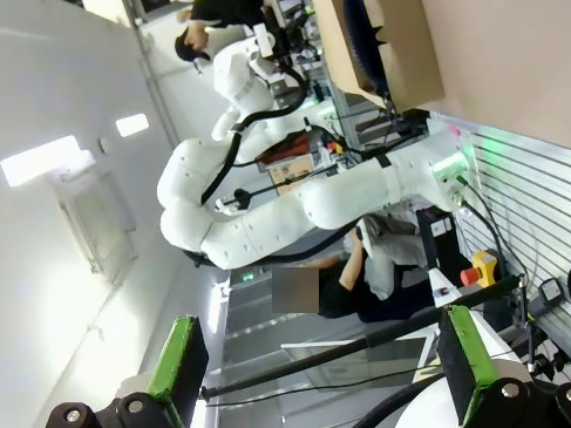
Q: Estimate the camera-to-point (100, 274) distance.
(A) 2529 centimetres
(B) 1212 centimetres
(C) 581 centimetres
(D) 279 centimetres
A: (D) 279 centimetres
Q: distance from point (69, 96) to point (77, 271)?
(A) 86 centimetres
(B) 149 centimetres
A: (B) 149 centimetres
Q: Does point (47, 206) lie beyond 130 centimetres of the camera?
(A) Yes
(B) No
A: (A) Yes
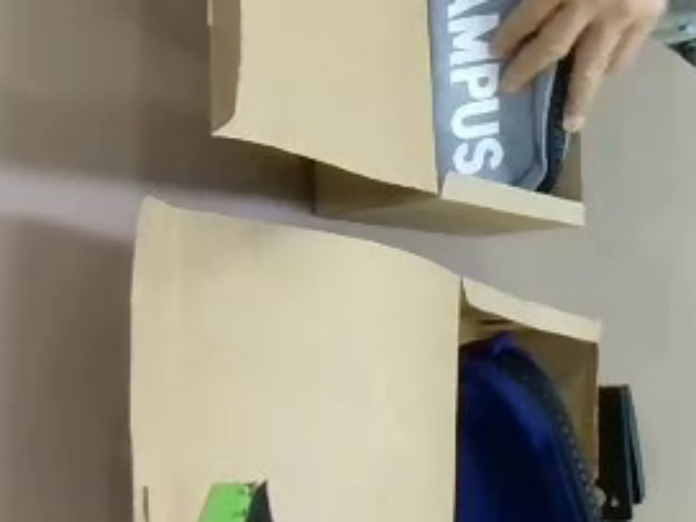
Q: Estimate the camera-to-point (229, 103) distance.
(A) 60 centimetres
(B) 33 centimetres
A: (B) 33 centimetres
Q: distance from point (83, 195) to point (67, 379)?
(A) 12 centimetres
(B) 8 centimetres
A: (B) 8 centimetres
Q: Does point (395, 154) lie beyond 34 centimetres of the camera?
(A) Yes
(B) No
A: (A) Yes
